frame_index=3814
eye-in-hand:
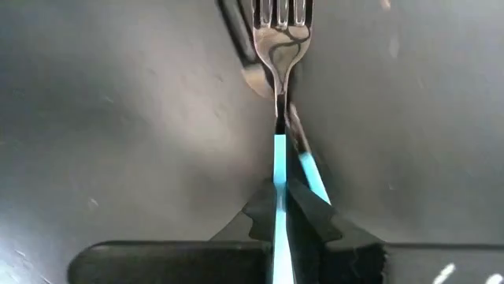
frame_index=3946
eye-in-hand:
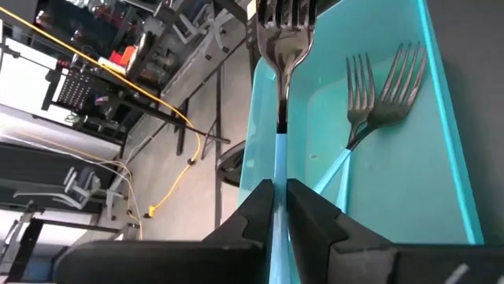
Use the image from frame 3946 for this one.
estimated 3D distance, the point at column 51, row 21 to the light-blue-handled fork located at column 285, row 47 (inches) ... 141.4
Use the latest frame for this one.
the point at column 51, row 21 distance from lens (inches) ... 105.4
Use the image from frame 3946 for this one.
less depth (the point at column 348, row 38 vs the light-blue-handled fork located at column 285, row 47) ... light-blue-handled fork located at column 285, row 47
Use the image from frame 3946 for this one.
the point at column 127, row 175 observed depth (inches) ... 145.9
